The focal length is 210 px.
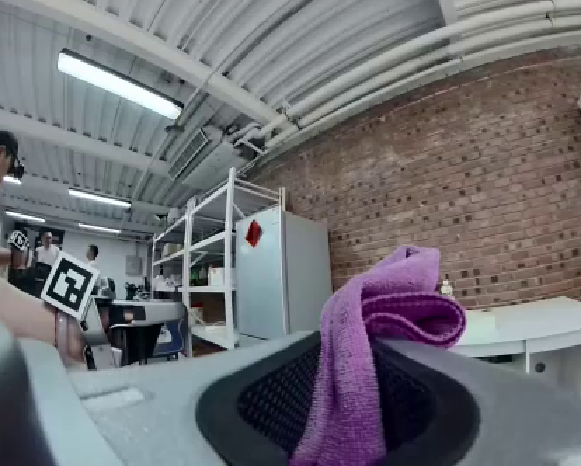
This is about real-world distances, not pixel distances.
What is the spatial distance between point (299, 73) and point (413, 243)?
6.173ft

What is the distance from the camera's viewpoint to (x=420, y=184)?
1292 mm

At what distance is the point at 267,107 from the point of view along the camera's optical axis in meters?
2.12

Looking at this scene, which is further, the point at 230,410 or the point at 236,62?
the point at 236,62

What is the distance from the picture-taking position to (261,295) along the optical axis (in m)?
1.39

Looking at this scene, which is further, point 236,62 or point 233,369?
point 236,62

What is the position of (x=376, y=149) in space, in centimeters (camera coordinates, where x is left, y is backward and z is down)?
(-69.7, -158.9, -70.8)

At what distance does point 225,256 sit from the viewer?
1.66m

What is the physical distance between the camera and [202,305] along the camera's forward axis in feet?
8.39

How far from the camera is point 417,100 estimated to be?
4.457ft

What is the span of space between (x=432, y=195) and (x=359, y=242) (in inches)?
25.89

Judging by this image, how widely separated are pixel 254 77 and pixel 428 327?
94.85 inches

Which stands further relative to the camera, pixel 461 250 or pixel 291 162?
pixel 291 162

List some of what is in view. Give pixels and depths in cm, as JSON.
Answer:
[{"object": "cloth", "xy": [366, 361], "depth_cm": 7.4}]

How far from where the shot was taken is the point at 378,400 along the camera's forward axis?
67 millimetres

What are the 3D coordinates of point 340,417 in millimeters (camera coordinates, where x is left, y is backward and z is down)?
(-16, -70, 77)

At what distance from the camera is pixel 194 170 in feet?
9.67

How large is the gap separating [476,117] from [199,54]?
7.868ft
